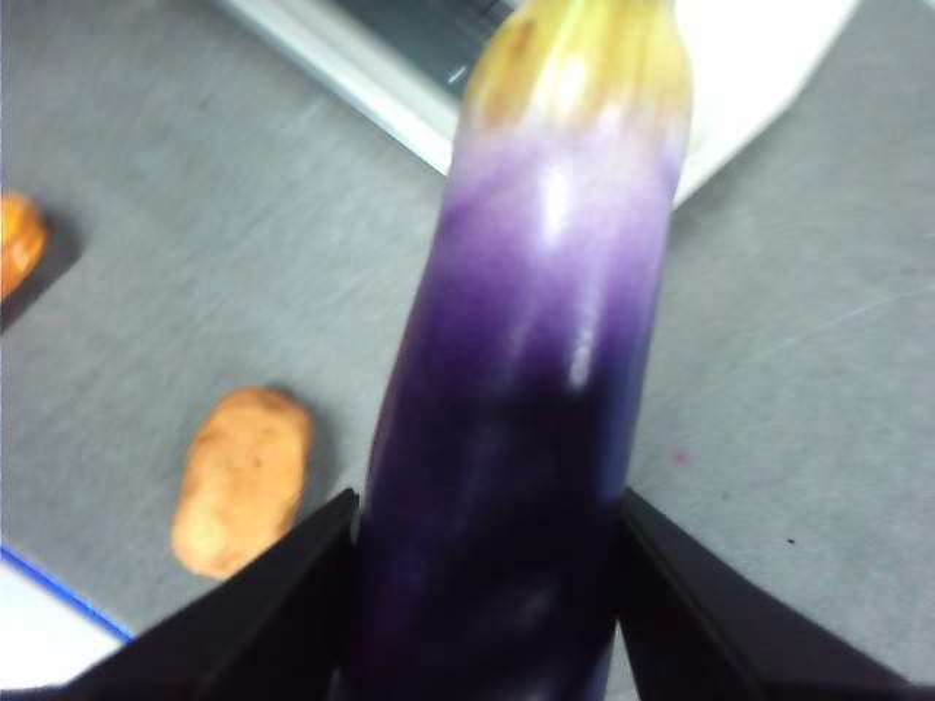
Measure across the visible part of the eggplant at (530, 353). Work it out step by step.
True size ≈ 3.5 cm
Opposite edges: (403, 334), (643, 370)
Size in pixels = √((643 - 403)² + (370 - 334)²) = 243 px
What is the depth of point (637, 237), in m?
0.091
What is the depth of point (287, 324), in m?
0.389
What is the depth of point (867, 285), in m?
0.503
